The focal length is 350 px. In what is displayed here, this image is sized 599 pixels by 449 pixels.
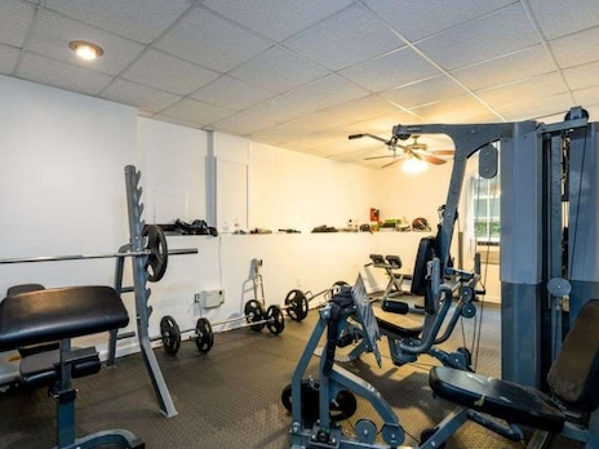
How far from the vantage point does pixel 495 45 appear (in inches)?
101

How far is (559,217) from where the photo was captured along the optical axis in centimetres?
235

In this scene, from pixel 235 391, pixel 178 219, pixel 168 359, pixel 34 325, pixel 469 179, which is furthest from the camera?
pixel 469 179

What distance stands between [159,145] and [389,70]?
258 centimetres

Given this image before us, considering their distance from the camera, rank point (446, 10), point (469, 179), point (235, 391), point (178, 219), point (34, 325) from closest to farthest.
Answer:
point (34, 325)
point (446, 10)
point (235, 391)
point (178, 219)
point (469, 179)

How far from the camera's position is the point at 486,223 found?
653 cm

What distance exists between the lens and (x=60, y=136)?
302 cm

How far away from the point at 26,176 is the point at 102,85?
101 cm

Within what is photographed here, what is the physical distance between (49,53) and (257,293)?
3.45 metres

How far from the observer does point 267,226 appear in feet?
17.2

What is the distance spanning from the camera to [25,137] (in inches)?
111

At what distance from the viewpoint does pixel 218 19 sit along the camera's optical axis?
7.04 ft

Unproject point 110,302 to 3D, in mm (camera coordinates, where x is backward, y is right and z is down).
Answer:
(-1928, -1088, 447)

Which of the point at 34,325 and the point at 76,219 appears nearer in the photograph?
the point at 34,325

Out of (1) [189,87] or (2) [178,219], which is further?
(2) [178,219]

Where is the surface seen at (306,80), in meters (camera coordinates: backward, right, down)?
(-3.04, 0.05, -1.23)

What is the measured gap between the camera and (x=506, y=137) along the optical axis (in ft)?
7.80

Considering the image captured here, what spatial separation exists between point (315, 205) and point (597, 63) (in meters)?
3.90

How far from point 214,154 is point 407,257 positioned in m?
4.10

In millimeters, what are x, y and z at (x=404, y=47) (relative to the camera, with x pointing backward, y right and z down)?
(-2548, 723, -1241)

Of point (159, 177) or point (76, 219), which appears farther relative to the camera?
point (159, 177)

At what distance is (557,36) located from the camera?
8.13ft

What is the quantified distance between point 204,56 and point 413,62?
158 cm
